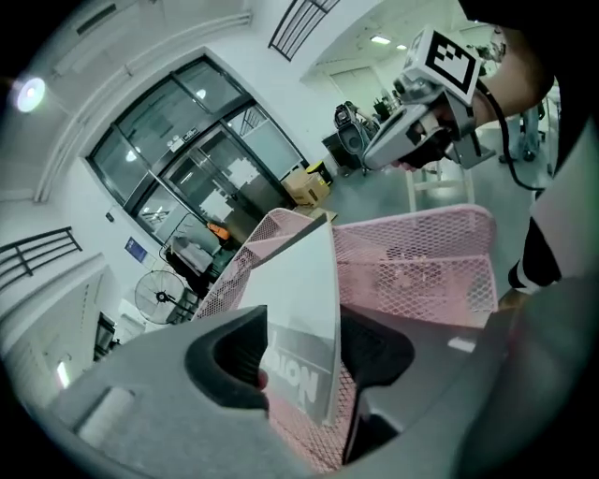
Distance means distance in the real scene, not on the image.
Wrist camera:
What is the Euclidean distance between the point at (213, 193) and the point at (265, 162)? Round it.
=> 4 feet
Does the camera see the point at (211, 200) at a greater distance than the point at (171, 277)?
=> yes
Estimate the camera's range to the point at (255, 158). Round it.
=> 9 feet
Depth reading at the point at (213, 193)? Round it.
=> 8 feet
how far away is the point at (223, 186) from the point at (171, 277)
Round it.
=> 6 feet
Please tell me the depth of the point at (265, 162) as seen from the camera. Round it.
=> 9 feet
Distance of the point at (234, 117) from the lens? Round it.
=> 7 feet
